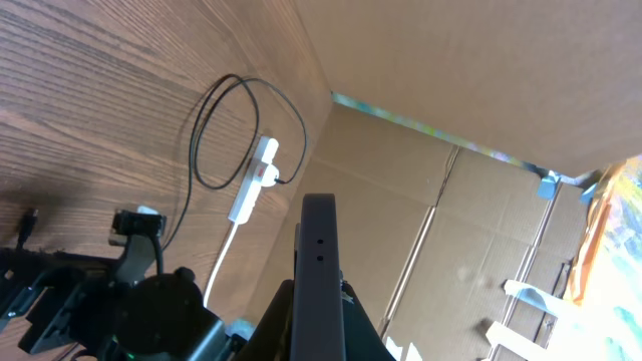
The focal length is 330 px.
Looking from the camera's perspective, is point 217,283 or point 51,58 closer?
point 51,58

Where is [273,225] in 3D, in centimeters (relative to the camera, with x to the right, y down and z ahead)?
(-15.5, 14.1, 103.9)

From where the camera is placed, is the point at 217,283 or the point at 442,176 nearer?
the point at 217,283

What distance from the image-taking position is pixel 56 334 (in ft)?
0.845

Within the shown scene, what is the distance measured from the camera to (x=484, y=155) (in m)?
1.019

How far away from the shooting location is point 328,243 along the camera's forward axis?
0.094m

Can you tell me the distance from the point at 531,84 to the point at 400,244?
597mm

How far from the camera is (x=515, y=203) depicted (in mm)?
981

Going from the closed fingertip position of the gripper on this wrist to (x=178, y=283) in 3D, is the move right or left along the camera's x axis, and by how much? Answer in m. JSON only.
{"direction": "left", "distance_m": 0.105}

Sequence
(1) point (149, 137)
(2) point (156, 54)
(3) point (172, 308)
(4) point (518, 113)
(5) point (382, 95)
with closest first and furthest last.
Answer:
(3) point (172, 308) → (2) point (156, 54) → (1) point (149, 137) → (4) point (518, 113) → (5) point (382, 95)

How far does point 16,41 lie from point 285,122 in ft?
1.923

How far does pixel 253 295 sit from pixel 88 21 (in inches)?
38.23

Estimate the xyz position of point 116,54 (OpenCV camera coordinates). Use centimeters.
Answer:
(-22.2, -13.7, 34.9)

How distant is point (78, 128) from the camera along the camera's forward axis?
341mm

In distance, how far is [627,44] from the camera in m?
0.436

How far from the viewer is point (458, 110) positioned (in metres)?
0.817

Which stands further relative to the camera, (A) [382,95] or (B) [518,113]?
(A) [382,95]

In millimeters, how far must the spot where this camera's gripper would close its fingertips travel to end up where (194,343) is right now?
164

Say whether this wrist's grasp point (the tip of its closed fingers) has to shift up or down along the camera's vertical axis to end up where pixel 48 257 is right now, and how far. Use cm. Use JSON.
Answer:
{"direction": "down", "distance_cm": 2.6}

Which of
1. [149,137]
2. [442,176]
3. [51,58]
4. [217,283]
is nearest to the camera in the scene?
[51,58]

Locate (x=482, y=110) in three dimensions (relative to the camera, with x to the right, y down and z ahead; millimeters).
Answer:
(379, -166, 768)

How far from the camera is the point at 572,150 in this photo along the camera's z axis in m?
0.766

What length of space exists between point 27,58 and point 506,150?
1022 millimetres

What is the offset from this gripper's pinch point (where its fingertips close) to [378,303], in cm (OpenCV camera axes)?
(18.0, 35.3, 93.1)

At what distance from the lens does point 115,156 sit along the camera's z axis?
39.8 centimetres

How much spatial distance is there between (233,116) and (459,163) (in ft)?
2.436

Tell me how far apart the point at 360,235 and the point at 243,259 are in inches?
15.03
